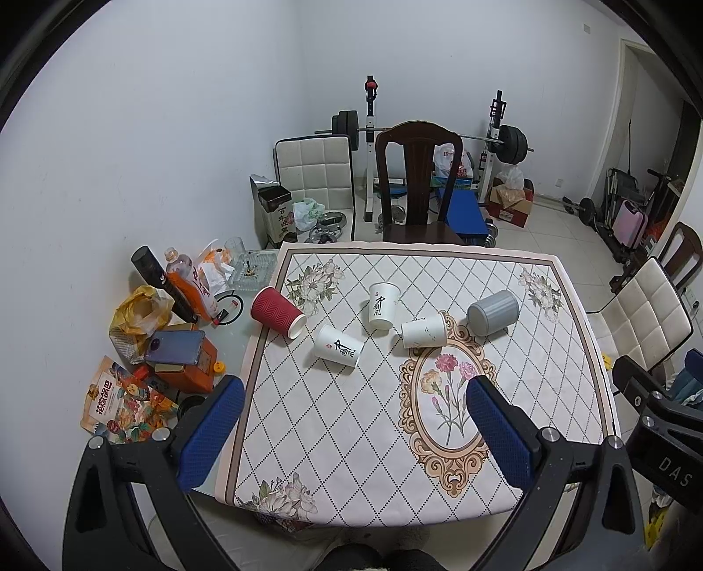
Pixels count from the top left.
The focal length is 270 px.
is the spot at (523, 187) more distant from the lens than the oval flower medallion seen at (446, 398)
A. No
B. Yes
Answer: B
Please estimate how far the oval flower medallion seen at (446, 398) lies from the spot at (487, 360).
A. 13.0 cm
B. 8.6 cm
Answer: A
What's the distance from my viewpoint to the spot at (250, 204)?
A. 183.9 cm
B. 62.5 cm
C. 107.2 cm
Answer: C
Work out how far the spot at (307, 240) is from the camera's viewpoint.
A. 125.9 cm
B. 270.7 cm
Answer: A
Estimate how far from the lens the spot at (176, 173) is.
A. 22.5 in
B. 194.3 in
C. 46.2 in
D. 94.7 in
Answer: A
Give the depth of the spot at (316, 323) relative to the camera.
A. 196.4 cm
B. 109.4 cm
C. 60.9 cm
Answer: C
